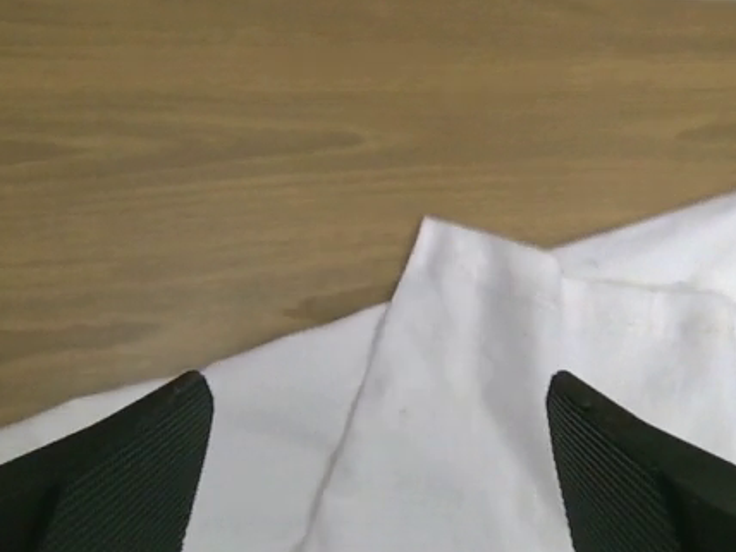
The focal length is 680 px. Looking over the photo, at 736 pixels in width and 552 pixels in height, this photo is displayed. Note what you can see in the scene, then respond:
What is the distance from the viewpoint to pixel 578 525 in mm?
124

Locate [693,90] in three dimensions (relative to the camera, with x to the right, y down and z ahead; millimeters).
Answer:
(155, -88, 314)

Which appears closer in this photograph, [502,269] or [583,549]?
[583,549]

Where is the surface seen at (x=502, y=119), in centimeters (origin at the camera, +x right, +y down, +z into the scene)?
(6.1, -7.0, 30.2)

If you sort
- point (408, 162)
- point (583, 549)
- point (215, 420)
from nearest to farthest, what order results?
point (583, 549) < point (215, 420) < point (408, 162)

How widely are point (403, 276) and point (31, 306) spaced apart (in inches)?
5.83

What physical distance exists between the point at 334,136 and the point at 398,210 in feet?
0.138

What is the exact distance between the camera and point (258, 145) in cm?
29.0

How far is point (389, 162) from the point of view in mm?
294

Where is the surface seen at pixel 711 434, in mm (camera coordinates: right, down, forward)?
(147, 68, 277)

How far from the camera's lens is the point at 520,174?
29.9 centimetres

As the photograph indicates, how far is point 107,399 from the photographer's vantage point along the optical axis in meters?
0.266

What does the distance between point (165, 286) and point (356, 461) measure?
105 millimetres

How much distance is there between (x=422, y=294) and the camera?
0.280 metres

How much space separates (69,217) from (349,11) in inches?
5.85

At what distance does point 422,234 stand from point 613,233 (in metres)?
0.085

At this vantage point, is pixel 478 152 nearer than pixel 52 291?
No

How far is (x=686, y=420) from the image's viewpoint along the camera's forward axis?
10.89 inches

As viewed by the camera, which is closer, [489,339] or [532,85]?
[489,339]

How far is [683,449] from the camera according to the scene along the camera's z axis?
0.311 feet

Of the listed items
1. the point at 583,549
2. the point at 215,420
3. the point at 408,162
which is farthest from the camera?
the point at 408,162

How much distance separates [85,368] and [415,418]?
13.2 centimetres

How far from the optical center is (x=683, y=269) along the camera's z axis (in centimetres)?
28.9
